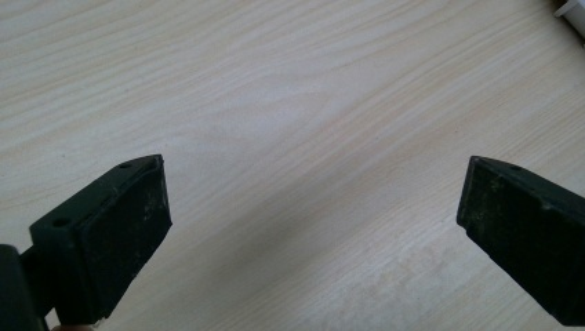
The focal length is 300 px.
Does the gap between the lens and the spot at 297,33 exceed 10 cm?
yep
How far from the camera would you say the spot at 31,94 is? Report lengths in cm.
Somewhere near 15.9 cm.
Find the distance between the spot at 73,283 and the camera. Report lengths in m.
Roughly 0.061 m from the viewpoint.
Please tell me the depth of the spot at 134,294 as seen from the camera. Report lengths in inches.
Around 5.6 in.
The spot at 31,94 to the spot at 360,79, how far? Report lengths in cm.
18.6 cm or so.
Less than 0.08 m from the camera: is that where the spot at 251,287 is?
nope
